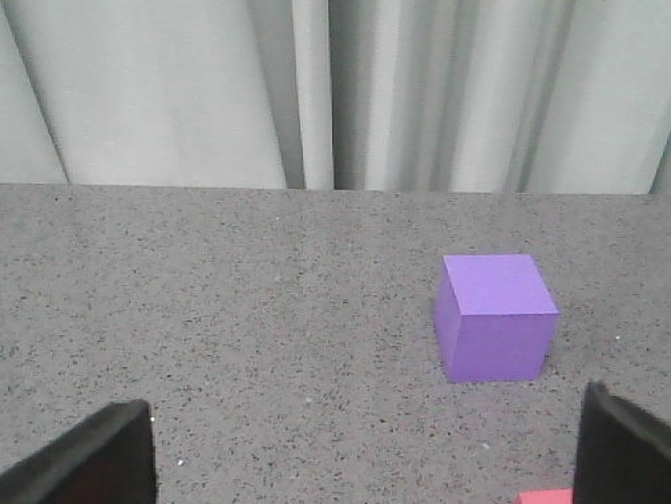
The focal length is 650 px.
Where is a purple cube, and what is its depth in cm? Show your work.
Location: (496, 309)
Opposite edges: (495, 256), (498, 380)
Span in pixels = √((498 − 495)² + (380 − 256)²) = 124 px
Physical span ≈ 8.2 cm
Distance from the camera = focal length × physical span ÷ span in pixels = 650 × 8.2 ÷ 124 = 43.0 cm
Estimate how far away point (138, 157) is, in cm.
59.0
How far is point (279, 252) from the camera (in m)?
0.533
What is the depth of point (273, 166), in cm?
60.1
